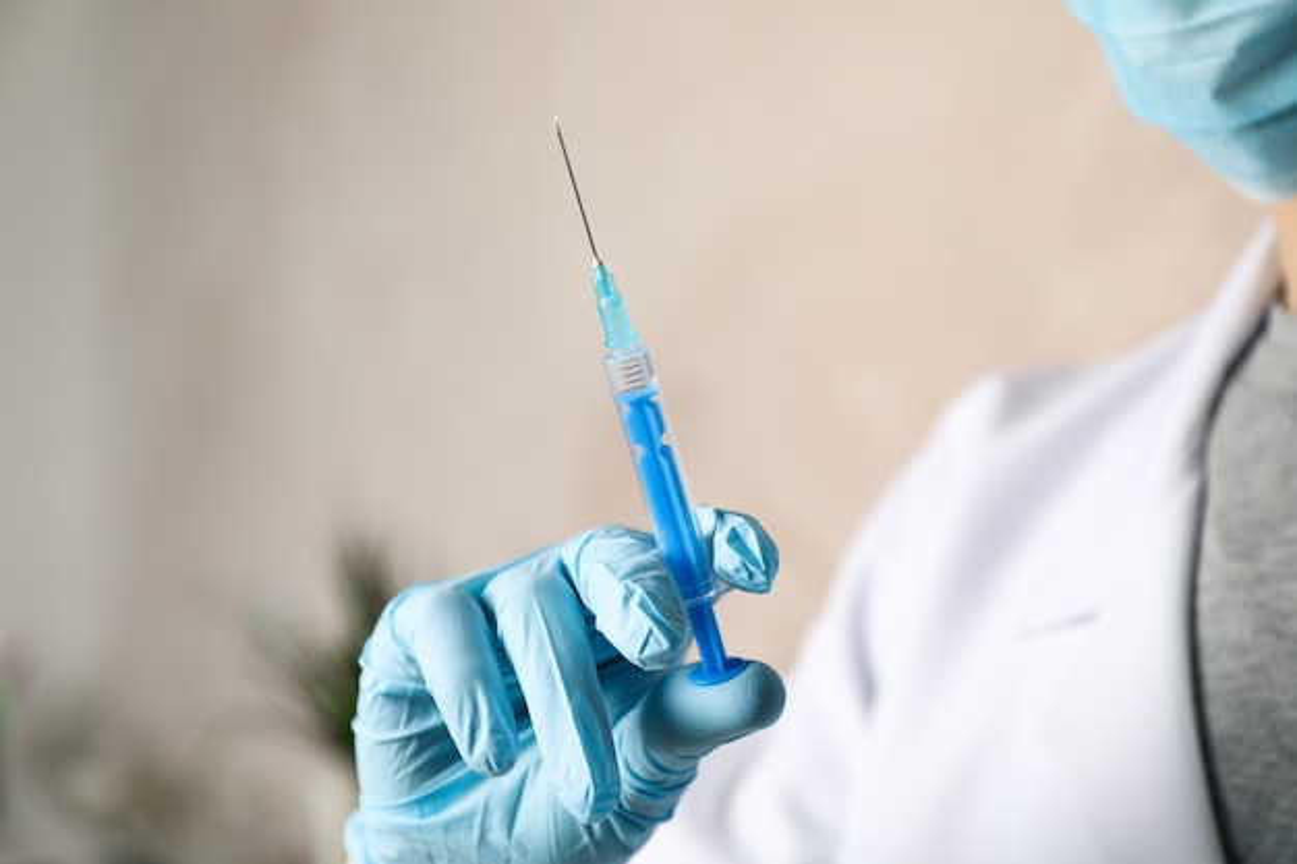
Q: distance between the surface at (1092, 601) and the syringe at (657, 463)? [m] Use a full sentence.
The 3D distance between the surface at (1092, 601) and the syringe at (657, 463) comes to 0.239 meters.

please estimate depth for the syringe
[m] Use a full sentence.
The distance between the camera and the syringe comes out to 0.508 meters.

Any idea how far the surface at (1231, 427) is from the surface at (1225, 417)? [m] Use a full sentence.
The 3D distance between the surface at (1231, 427) and the surface at (1225, 417) comes to 0.009 meters.

From this vantage point, how far off is the surface at (1225, 417)? [m] Use a full sentence.
The camera is separated from the surface at (1225, 417) by 0.695 meters.

what is distance of the surface at (1092, 601) to the camera
[m] Use a full sentence.
Looking through the camera, the surface at (1092, 601) is about 0.690 meters away.

From this vantage point, how far off is the surface at (1231, 427)? [m] Tell me briefly.
The scene depth at the surface at (1231, 427) is 0.687 meters.

